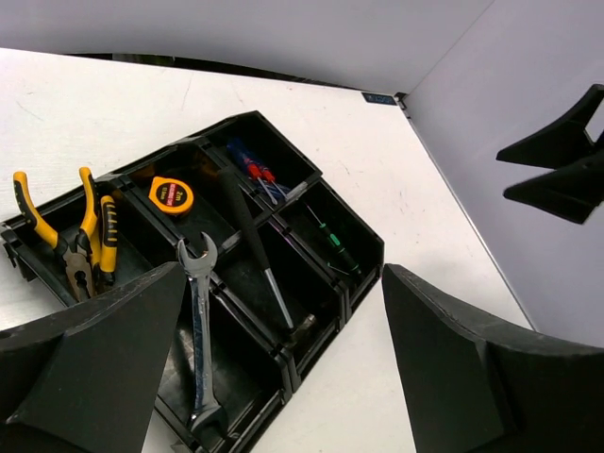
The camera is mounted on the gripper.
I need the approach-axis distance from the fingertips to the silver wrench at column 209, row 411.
Approx. 1.5 centimetres
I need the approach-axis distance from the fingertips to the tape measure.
Approx. 26.2 centimetres
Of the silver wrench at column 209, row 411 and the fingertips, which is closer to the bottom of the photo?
The silver wrench at column 209, row 411
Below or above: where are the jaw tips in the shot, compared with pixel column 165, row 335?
Above
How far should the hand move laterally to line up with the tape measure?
Left 15.9 centimetres
